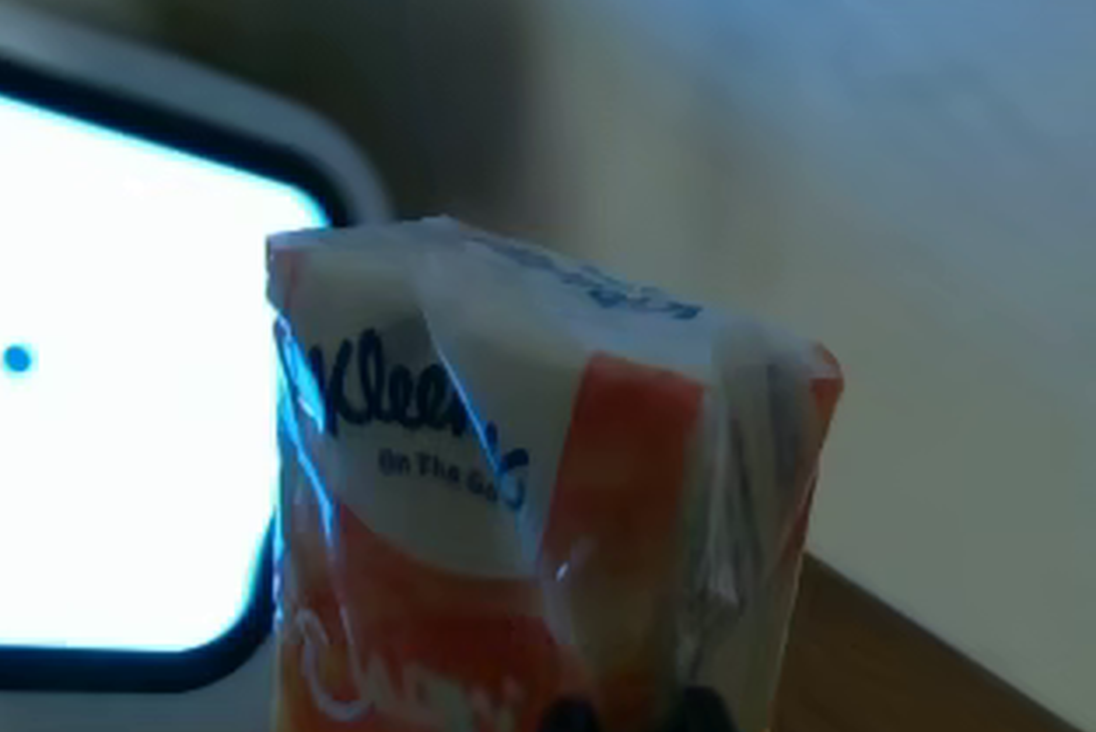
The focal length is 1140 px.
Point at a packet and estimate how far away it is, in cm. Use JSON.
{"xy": [551, 429], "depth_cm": 9.5}
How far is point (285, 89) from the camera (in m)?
0.242
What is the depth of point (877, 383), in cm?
28.4
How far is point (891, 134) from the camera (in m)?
0.212
